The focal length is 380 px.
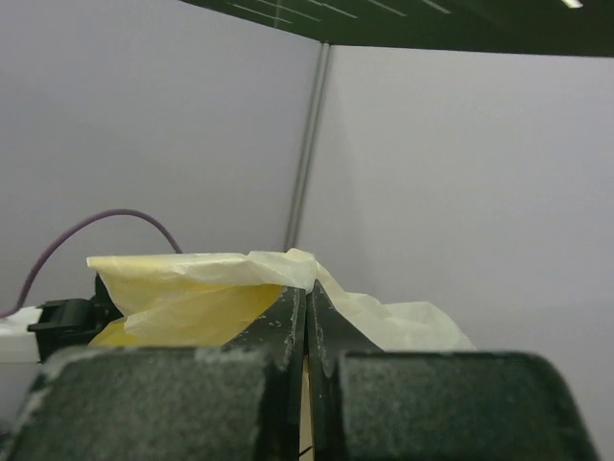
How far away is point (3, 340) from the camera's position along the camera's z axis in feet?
1.503

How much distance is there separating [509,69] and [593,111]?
156mm

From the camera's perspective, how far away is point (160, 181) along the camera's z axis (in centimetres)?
85.8

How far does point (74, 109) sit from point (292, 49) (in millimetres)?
512

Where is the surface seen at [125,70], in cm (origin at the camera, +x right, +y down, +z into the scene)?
(-36.8, -32.4, 73.6)

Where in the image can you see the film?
[182,288]

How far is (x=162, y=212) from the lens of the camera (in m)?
0.888

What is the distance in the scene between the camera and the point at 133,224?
86.2 cm

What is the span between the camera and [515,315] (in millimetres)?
653

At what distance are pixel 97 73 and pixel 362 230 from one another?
65.0 cm

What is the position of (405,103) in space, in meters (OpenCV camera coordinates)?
(0.206, -0.286, 0.815)

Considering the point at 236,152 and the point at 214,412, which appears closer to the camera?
the point at 214,412

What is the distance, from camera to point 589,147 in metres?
0.562

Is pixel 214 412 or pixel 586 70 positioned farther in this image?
pixel 586 70

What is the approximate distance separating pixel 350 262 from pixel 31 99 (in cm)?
74.6

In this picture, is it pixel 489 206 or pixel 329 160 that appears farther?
pixel 329 160

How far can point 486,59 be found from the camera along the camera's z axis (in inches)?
26.64

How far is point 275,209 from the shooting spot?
1.074 metres
